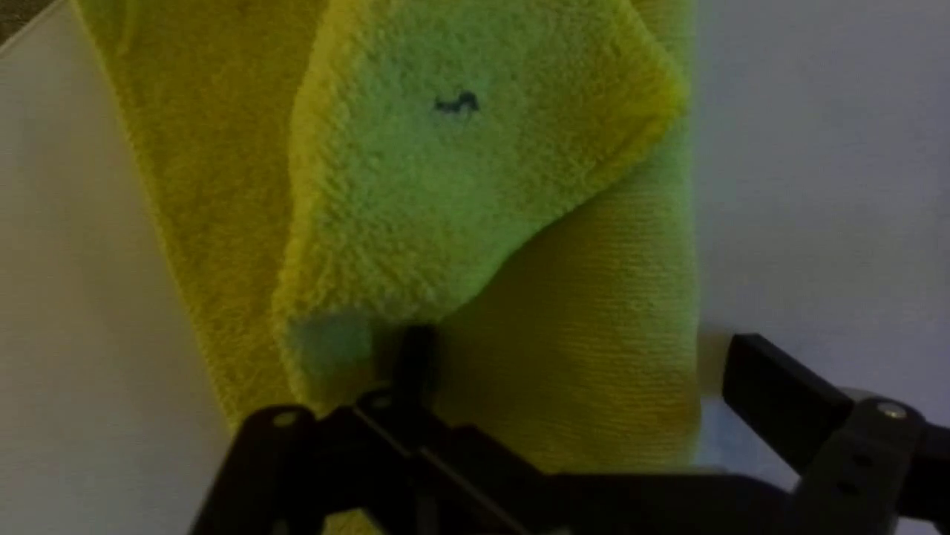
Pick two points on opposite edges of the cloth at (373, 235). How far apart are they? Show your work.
Physical size ≈ 15.1 cm
Edges: (160, 235), (691, 235)
Size in the image = 691 - 160 = 531 px
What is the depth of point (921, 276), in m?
0.151
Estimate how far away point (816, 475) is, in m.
0.086
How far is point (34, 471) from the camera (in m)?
0.197
